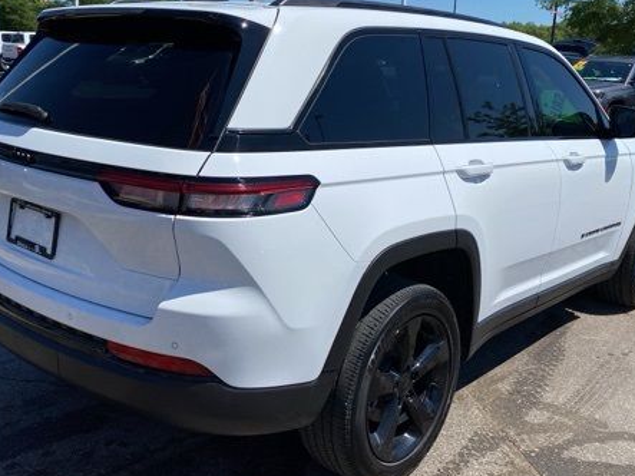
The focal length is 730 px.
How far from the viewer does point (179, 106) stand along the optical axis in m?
2.35

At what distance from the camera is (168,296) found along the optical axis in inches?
89.2

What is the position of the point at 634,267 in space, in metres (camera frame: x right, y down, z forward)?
(2.16, 0.20, 5.01)

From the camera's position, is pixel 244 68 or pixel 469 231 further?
pixel 469 231

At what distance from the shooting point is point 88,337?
248cm

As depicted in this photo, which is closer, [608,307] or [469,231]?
[469,231]

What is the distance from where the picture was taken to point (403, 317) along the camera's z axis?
2.74 m

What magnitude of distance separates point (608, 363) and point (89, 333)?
3154 mm

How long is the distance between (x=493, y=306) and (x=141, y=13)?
201 centimetres

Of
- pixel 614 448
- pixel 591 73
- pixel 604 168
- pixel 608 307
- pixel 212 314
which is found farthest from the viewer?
pixel 591 73

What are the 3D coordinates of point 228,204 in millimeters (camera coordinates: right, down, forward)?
(-266, -101, 2179)

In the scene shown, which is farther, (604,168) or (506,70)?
(604,168)

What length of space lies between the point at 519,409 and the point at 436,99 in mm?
1670

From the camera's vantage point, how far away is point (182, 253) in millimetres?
2213

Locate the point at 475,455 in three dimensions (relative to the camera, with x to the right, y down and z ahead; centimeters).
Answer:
(69, 96, 326)

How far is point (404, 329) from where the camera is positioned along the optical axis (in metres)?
2.85

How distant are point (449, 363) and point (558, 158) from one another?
1307mm

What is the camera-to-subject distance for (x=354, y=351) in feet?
8.51

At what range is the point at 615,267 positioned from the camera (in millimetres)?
4740

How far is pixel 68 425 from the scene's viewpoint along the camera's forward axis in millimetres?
3313

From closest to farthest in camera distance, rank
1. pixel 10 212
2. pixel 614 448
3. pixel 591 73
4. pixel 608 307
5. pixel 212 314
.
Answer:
1. pixel 212 314
2. pixel 10 212
3. pixel 614 448
4. pixel 608 307
5. pixel 591 73

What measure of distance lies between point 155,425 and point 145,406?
108cm

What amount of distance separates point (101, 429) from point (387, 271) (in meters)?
1.51
